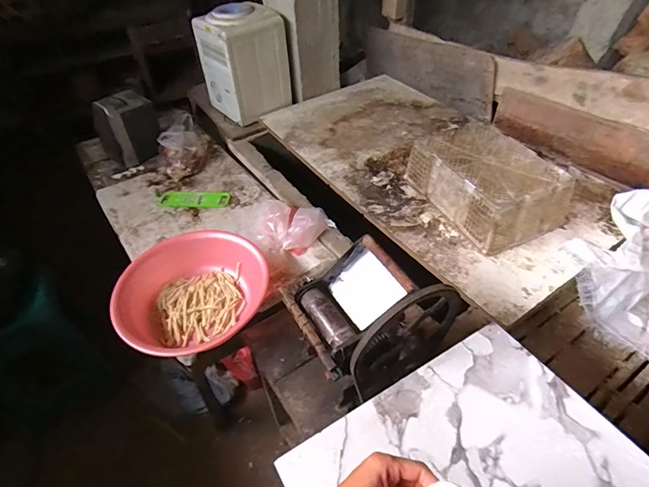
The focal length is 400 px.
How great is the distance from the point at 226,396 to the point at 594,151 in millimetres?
1648

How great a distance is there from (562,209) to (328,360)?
3.130 feet

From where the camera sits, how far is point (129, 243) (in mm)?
1393

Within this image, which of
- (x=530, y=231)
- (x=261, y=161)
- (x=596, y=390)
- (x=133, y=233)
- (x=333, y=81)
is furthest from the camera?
(x=333, y=81)

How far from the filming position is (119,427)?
5.288ft

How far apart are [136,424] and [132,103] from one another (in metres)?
1.320

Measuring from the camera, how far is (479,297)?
3.689 ft

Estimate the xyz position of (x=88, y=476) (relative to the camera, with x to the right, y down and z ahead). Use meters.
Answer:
(-0.889, 0.879, 1.523)

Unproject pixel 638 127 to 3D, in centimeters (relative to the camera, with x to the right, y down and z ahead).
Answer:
(105.8, -39.2, 137.0)

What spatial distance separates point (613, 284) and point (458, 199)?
504mm

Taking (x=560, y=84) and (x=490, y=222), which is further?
(x=560, y=84)

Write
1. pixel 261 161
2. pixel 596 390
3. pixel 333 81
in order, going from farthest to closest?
pixel 333 81
pixel 261 161
pixel 596 390

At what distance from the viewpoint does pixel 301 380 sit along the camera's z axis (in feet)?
3.259

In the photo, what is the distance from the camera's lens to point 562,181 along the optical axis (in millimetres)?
1210

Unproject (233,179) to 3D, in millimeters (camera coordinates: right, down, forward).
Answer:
(-374, -262, 1642)

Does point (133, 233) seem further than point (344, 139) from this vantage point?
No

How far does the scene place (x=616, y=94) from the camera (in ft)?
4.470

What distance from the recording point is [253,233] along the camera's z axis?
136.7 centimetres

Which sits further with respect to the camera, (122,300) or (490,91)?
(490,91)

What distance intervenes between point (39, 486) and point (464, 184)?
72.60 inches

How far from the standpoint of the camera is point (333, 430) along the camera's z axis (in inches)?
26.83

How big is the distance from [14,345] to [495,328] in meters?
1.636

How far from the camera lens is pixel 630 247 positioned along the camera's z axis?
115.3 centimetres
